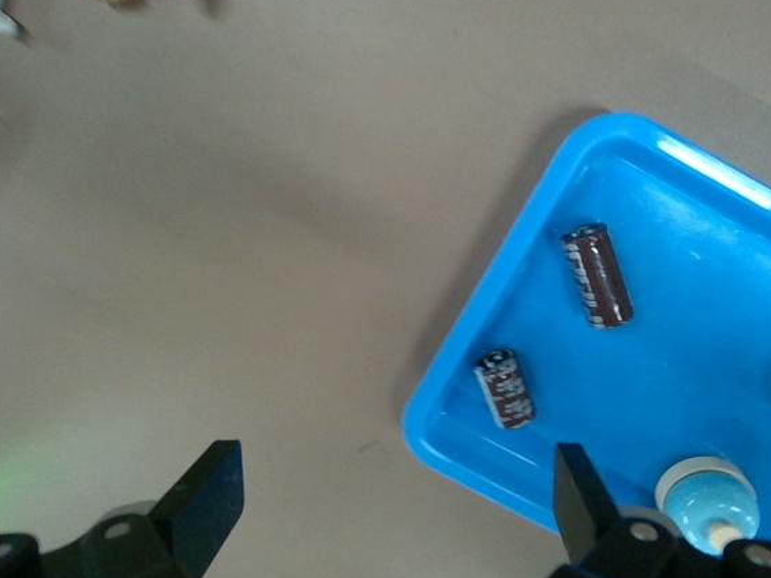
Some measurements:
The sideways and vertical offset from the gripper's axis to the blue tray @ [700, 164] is 15.9 centimetres right and 11.0 centimetres up.
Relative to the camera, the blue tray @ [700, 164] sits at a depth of 29.0 centimetres.
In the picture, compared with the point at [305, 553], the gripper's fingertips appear higher.
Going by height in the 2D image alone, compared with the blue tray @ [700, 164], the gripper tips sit lower.
